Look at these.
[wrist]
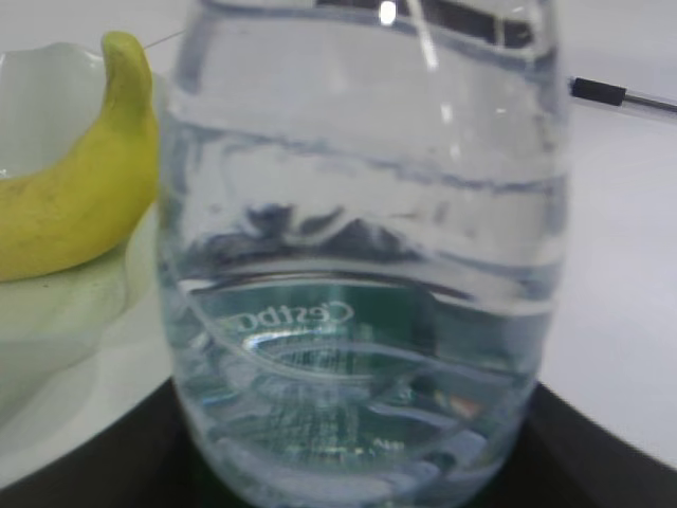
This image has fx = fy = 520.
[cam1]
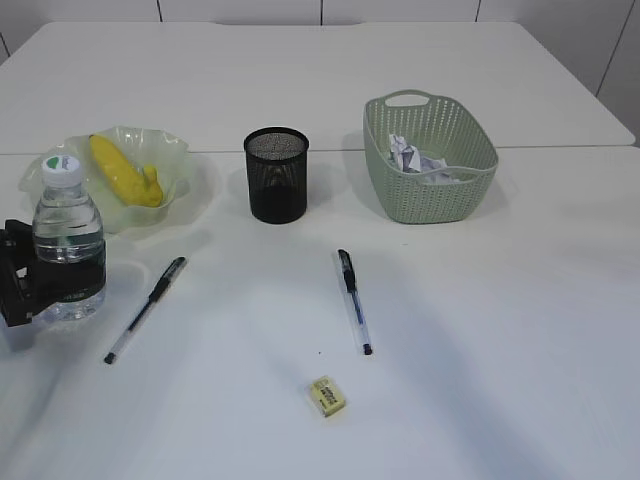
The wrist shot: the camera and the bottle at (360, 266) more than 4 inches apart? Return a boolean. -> true
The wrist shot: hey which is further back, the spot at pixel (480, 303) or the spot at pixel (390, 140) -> the spot at pixel (390, 140)
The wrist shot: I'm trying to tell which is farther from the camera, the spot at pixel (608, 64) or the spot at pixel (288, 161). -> the spot at pixel (608, 64)
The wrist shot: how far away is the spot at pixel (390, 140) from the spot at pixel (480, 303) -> 4.2 inches
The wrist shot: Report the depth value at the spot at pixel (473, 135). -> 10.7 inches
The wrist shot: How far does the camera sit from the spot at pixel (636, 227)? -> 9.5 inches
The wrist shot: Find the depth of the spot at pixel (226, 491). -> 4.1 inches
